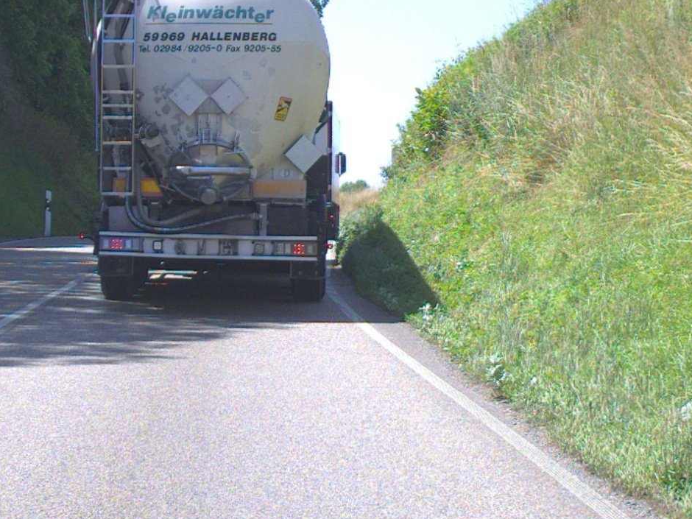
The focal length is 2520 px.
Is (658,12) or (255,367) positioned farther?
(658,12)

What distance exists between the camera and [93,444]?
14.6m

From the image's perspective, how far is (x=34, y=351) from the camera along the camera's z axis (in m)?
21.1

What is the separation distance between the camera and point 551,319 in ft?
72.2

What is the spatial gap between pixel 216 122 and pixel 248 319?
201 centimetres

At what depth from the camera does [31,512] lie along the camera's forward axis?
11723mm

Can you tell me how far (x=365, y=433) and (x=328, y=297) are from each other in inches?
492

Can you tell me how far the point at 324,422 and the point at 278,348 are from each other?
6.04 metres

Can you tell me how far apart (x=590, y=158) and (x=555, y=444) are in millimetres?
14600

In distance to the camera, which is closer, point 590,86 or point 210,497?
point 210,497

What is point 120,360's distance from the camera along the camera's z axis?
67.6ft

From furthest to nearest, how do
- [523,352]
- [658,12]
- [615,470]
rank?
1. [658,12]
2. [523,352]
3. [615,470]

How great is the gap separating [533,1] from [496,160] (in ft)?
16.2

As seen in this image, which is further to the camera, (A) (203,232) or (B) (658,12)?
(B) (658,12)

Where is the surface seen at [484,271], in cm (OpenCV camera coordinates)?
(150, 13, 2734)

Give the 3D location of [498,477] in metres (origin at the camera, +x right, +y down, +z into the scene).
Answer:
(0.82, 1.16, 13.57)

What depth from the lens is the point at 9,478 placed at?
42.4 feet

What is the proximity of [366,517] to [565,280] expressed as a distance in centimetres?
1270

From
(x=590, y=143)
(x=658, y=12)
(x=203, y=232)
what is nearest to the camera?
(x=203, y=232)

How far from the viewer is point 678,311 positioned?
62.3 ft

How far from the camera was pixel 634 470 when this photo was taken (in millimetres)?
12938

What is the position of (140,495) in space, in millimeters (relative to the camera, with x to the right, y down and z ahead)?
(-1006, 1154, 12383)

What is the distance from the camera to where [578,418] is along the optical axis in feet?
51.7
